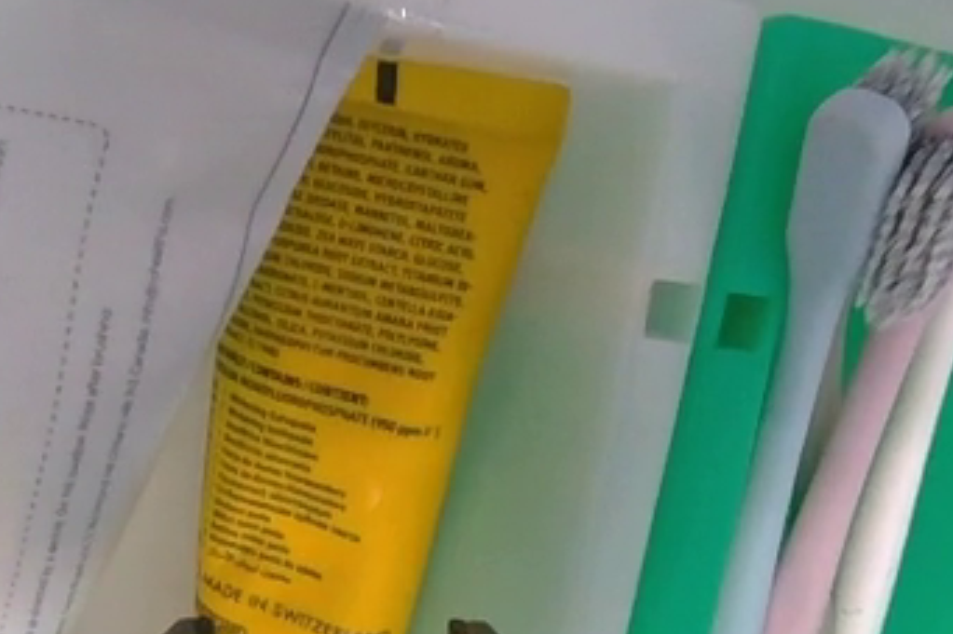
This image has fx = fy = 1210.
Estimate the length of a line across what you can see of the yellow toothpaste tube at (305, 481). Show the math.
Physical size ≈ 3.5 cm
Endpoints: (209, 451), (436, 522)
Size in the image = √((436 - 209)² + (522 - 451)²) = 238 px
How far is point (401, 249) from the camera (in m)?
0.155
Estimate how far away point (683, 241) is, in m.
0.140
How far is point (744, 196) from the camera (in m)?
0.139
